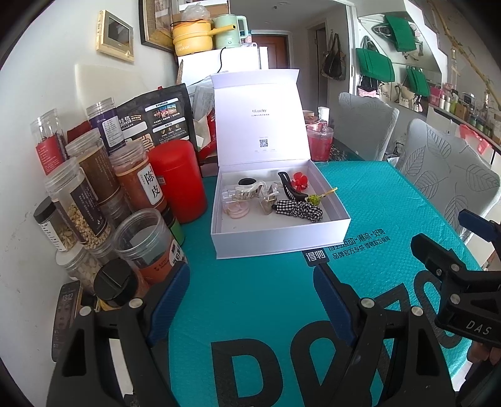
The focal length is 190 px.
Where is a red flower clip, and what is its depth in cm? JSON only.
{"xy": [299, 181], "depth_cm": 41.3}
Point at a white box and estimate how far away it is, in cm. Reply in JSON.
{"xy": [281, 241], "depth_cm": 28.9}
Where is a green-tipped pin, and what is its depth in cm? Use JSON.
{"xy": [316, 198], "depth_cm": 36.3}
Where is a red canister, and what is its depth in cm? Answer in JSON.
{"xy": [178, 181], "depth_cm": 31.9}
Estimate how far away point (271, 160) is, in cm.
43.6
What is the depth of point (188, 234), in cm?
35.4
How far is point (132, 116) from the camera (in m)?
0.321
